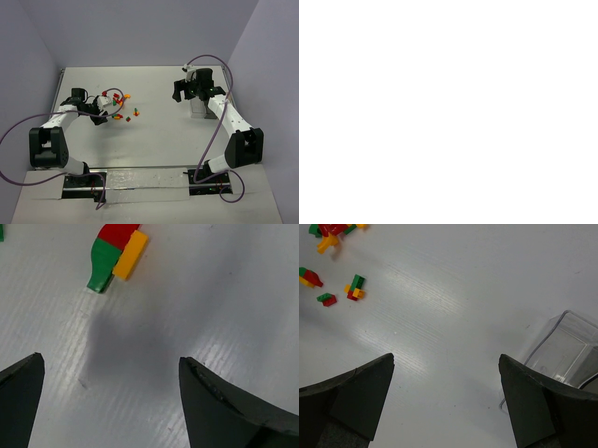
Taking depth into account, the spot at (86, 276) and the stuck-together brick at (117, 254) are 3.2cm apart.
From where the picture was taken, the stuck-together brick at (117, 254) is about 19.6cm away.
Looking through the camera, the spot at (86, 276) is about 21.3cm away.
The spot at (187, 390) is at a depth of 13.8cm.
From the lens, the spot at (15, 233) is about 20.8cm away.
